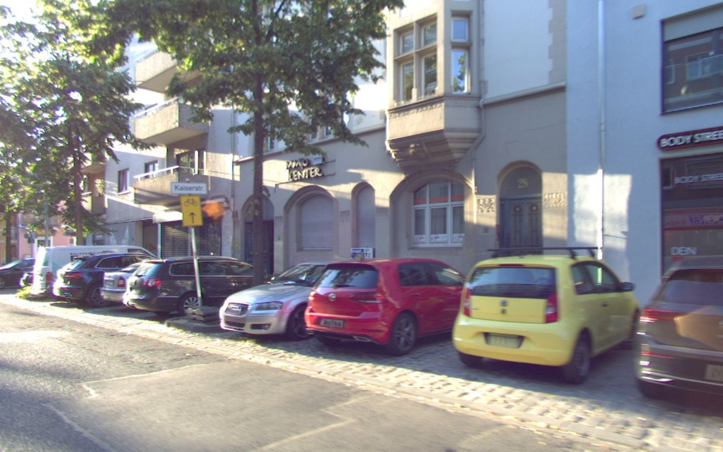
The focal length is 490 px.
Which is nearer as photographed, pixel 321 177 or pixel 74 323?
pixel 74 323

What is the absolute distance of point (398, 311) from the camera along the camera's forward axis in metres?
7.06

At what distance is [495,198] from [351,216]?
5.41 meters

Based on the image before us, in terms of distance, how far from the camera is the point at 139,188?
81.3ft

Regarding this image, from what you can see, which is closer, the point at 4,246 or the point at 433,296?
the point at 433,296

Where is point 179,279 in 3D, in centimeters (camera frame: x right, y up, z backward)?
(-438, -127, -1204)

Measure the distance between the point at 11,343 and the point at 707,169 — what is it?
13714 mm

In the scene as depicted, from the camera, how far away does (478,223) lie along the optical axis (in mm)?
13097

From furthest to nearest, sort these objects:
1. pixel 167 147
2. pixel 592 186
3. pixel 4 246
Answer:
1. pixel 4 246
2. pixel 167 147
3. pixel 592 186

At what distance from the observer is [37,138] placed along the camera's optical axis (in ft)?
62.6

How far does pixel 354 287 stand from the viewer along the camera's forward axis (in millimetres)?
7185

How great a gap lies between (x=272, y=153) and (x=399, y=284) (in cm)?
1393

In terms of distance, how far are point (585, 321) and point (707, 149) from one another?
6542 millimetres

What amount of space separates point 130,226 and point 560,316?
28.1 m

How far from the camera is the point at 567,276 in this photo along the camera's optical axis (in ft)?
18.1

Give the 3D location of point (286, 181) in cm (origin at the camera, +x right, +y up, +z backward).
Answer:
(-284, 167, -1903)

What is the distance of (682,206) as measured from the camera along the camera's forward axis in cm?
991

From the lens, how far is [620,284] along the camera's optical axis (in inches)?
269

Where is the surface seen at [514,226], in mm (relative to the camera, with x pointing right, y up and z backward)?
(4008, -22, -12644)

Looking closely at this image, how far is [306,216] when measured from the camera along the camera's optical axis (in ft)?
61.6

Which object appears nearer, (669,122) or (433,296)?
(433,296)

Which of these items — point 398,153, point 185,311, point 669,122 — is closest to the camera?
point 669,122

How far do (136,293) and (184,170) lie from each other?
11.5 m
